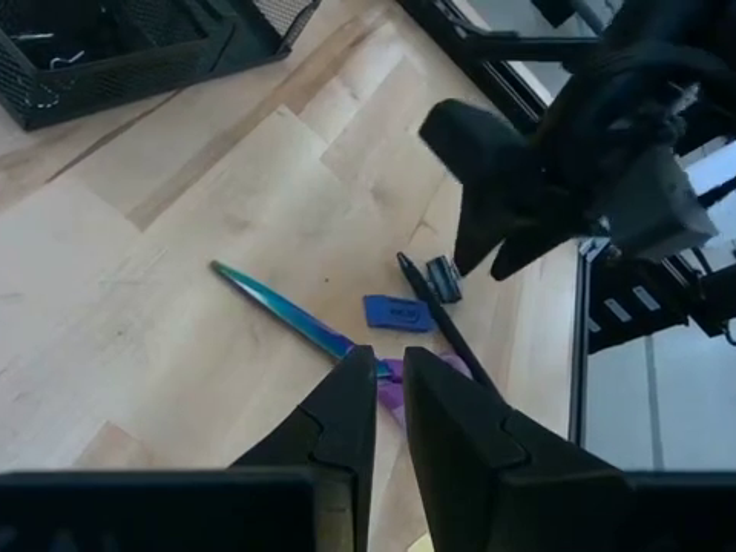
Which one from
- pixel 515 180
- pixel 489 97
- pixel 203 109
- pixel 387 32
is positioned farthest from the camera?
pixel 489 97

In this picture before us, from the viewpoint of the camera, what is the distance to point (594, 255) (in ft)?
1.815

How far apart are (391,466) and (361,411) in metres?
0.210

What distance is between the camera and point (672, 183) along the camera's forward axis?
0.259 metres

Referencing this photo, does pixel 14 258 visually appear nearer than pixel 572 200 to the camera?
Yes

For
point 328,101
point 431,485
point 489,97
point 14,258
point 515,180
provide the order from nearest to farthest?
point 431,485
point 14,258
point 515,180
point 328,101
point 489,97

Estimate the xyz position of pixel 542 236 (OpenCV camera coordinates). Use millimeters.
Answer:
(116, -26, 337)

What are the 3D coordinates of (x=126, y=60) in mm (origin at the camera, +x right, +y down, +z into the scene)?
(-117, -104, 234)

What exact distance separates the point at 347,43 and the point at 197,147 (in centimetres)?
21.8

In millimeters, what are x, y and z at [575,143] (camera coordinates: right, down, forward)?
(113, -72, 276)

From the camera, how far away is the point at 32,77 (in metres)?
0.200

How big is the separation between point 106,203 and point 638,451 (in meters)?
2.378

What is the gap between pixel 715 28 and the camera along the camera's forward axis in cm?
23.2

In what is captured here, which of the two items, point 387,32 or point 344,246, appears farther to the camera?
point 387,32

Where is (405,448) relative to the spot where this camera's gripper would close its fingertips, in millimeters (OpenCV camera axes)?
(16, 77, 168)

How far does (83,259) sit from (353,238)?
0.542 ft

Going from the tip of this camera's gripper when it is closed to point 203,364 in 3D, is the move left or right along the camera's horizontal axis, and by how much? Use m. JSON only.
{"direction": "left", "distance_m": 0.082}

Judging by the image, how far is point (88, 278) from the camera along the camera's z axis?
0.210m

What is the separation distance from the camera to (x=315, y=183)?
1.080ft

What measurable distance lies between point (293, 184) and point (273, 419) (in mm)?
150

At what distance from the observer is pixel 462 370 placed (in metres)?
0.335

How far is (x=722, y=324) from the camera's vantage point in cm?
67.1

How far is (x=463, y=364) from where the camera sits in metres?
0.341

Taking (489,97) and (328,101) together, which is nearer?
(328,101)

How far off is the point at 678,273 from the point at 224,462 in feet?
2.117

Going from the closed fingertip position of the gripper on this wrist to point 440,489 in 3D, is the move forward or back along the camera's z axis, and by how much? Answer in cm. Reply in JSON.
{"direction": "back", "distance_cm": 2.6}

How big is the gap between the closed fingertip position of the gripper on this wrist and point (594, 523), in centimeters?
6.7
